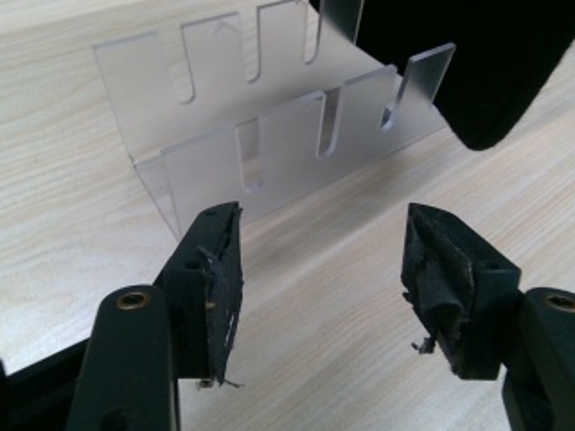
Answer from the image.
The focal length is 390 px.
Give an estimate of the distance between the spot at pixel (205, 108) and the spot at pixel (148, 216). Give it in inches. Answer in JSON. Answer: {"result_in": 2.5}
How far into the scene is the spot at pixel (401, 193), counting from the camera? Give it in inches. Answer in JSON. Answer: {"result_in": 8.4}
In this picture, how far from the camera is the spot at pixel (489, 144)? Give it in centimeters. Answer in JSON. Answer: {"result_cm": 19.3}
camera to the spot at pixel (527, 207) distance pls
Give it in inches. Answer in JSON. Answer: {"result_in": 8.6}
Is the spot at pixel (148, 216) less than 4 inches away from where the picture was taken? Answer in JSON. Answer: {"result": false}
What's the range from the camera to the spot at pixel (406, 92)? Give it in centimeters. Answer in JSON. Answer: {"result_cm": 18.4}
